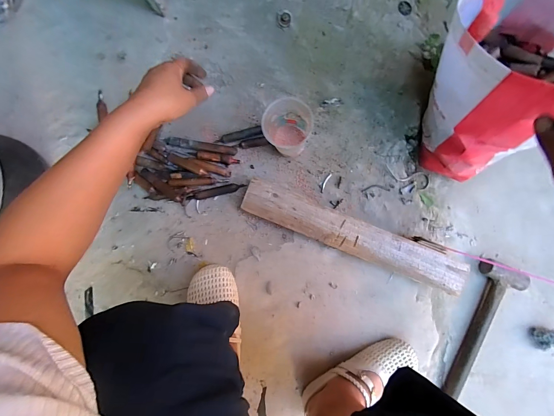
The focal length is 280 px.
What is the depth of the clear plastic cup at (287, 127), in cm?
54.6
